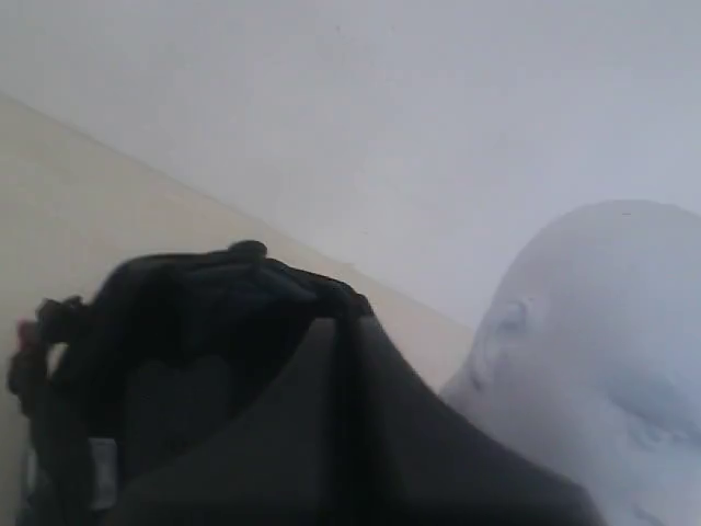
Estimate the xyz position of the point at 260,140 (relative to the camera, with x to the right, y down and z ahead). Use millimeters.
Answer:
(-115, -128, 712)

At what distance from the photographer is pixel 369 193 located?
775 mm

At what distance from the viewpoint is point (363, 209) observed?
79.0 cm

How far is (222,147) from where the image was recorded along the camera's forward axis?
712mm

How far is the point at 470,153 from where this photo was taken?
74.9 cm

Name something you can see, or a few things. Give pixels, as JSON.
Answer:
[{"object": "black helmet", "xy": [197, 319]}]

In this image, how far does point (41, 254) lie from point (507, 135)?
572mm

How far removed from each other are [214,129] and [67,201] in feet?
0.656

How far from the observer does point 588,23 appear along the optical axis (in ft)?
2.150

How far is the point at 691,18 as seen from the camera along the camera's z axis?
65.5 cm

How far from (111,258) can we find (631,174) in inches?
27.40

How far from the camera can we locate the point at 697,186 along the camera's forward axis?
0.796 m

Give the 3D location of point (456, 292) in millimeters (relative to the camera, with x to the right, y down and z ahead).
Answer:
(181, 90, 895)

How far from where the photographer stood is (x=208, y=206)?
749mm

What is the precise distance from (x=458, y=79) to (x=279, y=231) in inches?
12.89
